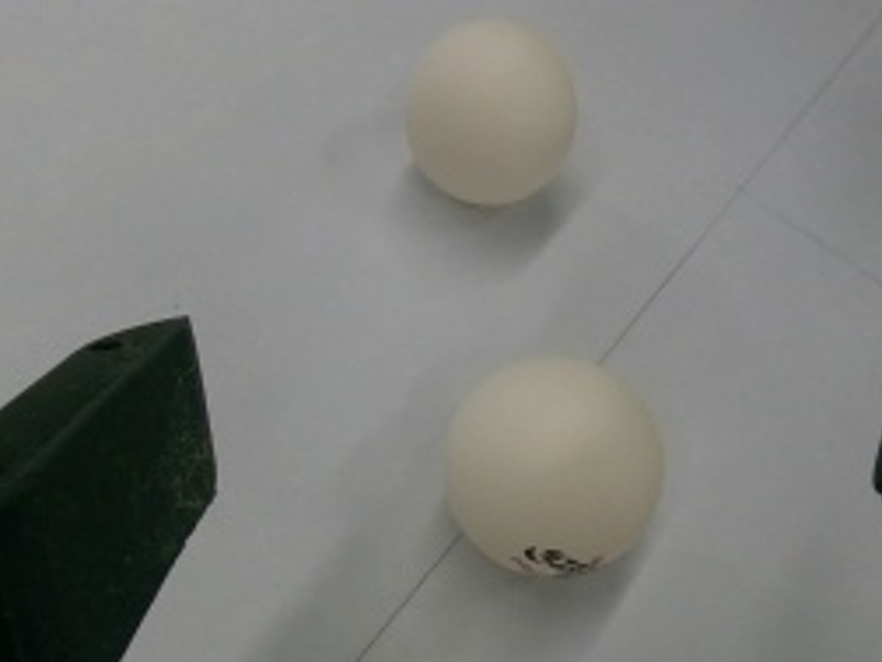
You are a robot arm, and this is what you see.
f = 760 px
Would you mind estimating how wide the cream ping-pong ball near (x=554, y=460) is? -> 1.5 inches.
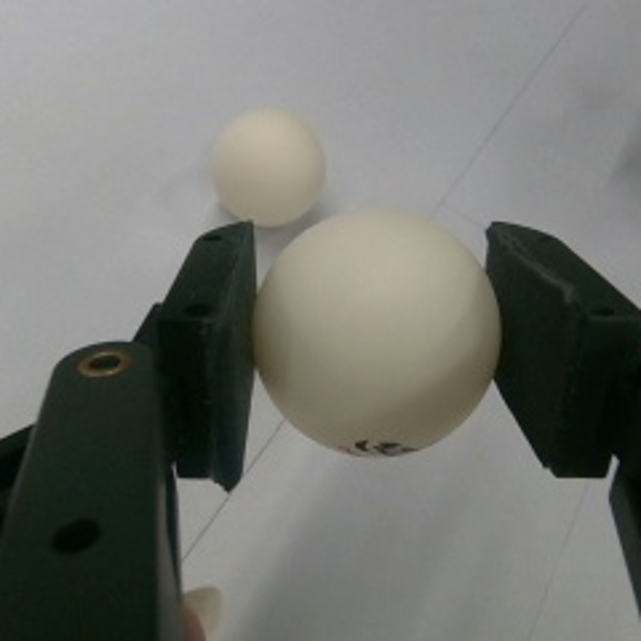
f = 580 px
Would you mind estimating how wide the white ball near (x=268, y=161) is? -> 1.5 inches.
